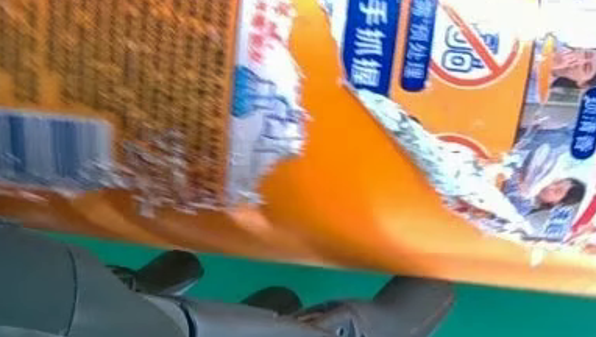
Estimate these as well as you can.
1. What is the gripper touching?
The gripper's dark fingers appear to be touching an orange container with worn, torn labels.
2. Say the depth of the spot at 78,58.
The estimated depth of the spot at 78,58 from the camera is 4.5 inches.
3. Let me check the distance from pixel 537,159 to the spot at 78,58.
As the crow flies, pixel 537,159 to the spot at 78,58 is 3.3 inches.
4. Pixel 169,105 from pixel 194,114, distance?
The real-world distance between pixel 169,105 and pixel 194,114 is approximately 0.2 inches.
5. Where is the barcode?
The barcode is on the label at the left side of the container, below the small printed text.
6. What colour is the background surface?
The background surface is green.
